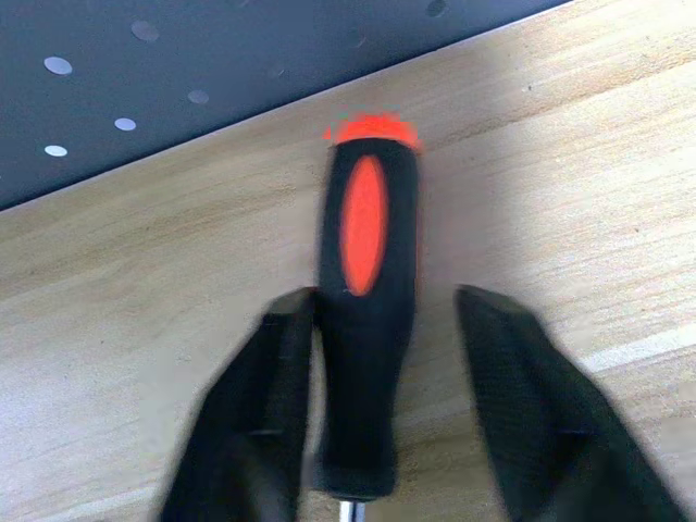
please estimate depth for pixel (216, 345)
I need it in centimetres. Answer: approx. 11.8 centimetres
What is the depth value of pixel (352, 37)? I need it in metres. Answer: approx. 0.123 metres
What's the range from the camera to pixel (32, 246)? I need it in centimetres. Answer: approx. 14.3 centimetres
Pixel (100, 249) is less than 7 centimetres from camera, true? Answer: no
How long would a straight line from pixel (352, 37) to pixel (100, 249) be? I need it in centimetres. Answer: approx. 10.2 centimetres
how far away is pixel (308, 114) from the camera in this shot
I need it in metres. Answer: approx. 0.132 metres
